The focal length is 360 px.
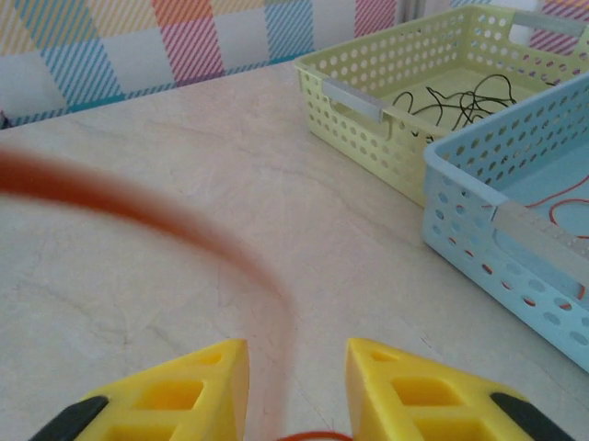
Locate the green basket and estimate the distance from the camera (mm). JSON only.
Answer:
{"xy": [359, 119], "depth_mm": 323}

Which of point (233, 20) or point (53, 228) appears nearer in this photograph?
point (53, 228)

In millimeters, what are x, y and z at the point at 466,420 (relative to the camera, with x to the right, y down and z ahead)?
(28, 32, 57)

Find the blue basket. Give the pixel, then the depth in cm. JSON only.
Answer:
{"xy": [479, 220], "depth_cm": 21.6}

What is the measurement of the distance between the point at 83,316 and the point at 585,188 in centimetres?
42.2

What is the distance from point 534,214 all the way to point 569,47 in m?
0.427

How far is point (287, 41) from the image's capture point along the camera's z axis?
64.6cm

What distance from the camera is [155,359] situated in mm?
234

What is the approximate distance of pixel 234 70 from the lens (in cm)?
64.2

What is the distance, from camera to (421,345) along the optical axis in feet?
0.740

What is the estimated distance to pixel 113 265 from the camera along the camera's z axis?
29.8 centimetres

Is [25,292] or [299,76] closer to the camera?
[25,292]

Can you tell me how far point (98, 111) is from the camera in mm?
523

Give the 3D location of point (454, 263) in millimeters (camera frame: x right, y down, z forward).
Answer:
(118, 30, 260)

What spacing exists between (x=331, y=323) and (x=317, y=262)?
2.17 inches

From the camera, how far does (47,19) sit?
1.639ft

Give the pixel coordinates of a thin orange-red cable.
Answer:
(564, 201)

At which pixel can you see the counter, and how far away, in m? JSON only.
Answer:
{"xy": [138, 312], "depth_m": 0.261}

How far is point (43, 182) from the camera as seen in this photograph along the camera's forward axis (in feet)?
1.310

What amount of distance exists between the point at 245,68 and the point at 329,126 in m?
0.342
